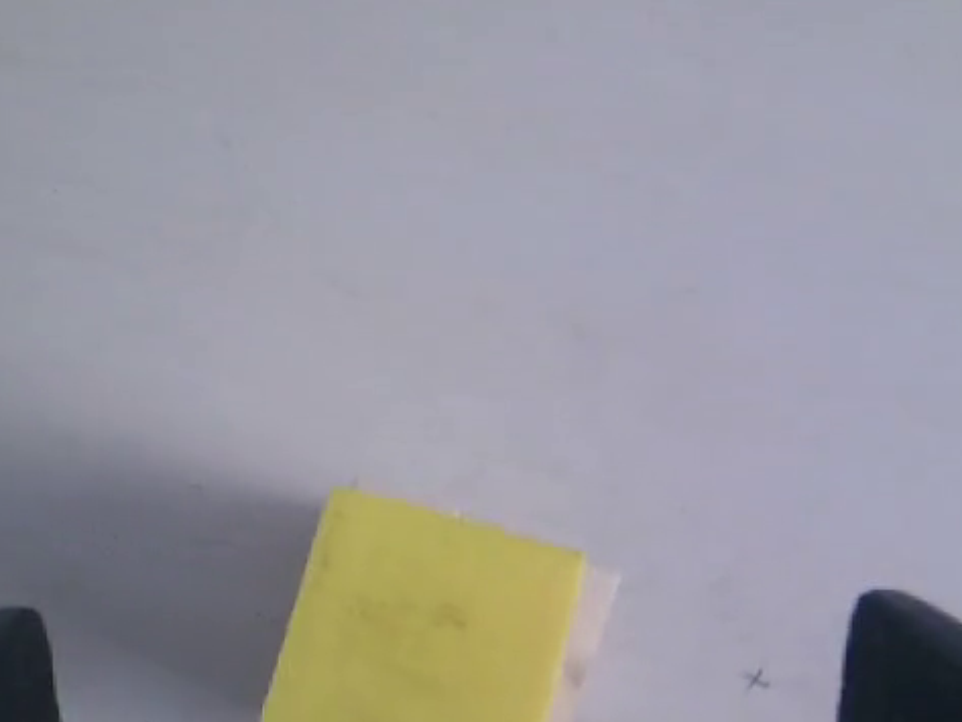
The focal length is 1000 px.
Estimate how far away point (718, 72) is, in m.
0.40
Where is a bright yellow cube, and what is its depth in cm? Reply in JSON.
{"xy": [413, 686], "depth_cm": 21.8}
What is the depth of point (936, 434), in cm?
36.4
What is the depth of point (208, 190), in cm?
39.7
